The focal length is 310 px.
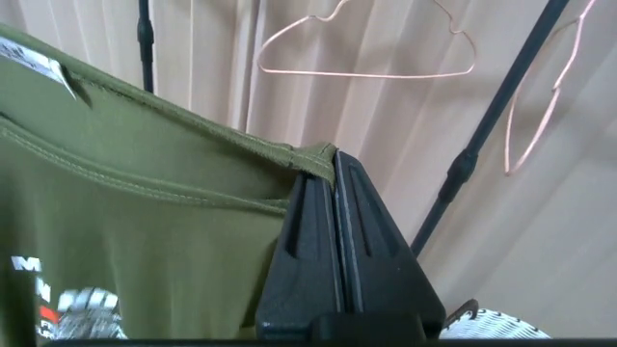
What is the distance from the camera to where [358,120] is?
0.807 m

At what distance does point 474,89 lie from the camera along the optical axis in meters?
0.671

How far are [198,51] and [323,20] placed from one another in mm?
370

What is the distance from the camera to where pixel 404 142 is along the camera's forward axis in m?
0.778

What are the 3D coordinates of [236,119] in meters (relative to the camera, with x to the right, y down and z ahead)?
(-0.215, -0.169, 0.941)

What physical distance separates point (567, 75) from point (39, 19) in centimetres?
151.7

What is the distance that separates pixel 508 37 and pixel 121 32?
103.0 cm

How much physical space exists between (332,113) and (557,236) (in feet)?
2.129

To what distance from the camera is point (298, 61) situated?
2.555ft

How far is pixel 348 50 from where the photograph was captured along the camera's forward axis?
0.713 metres

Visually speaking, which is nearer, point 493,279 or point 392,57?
point 392,57

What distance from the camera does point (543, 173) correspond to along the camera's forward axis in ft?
2.344

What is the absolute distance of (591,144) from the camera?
652 millimetres

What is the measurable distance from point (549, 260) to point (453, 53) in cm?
61.1

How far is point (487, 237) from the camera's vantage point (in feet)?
2.780

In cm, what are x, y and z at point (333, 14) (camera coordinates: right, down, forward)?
(5.4, -34.5, 66.8)

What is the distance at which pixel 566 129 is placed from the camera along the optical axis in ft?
2.147

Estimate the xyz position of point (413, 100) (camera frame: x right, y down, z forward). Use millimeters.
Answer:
(243, -173, 723)

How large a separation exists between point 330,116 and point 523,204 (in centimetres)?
52.7

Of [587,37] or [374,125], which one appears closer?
[587,37]
